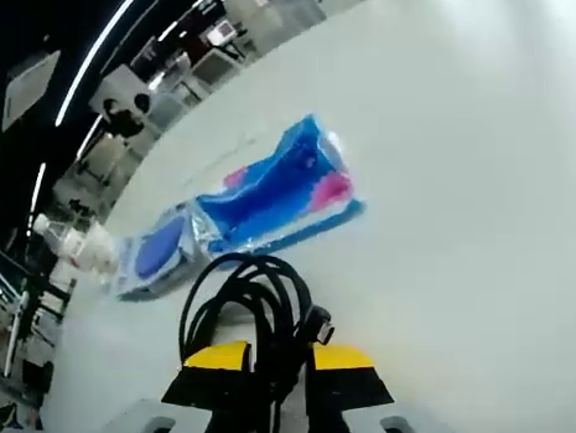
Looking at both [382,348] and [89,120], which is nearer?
[382,348]

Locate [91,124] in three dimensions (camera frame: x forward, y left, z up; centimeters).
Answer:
(403.8, 399.6, 194.1)

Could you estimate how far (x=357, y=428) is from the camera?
48 millimetres

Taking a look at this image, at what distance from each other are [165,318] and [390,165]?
0.780 ft

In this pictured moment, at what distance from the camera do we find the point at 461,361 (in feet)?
0.27

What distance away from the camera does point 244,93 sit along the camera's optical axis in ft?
1.83

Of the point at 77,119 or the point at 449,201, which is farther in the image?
the point at 77,119

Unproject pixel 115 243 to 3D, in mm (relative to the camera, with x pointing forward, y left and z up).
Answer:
(343, 266, -41)

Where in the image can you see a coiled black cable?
(245, 300)

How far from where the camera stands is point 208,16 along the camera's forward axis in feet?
7.93

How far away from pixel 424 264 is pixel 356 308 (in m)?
0.04

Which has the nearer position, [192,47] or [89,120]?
[192,47]

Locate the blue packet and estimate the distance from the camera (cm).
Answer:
(276, 195), 21.3 cm

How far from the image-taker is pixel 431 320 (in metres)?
0.10

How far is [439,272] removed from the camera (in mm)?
113

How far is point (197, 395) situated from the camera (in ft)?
0.20

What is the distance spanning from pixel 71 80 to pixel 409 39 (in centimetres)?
522.7

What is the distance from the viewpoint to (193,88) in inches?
128.37

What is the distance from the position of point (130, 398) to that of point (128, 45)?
6.35 metres
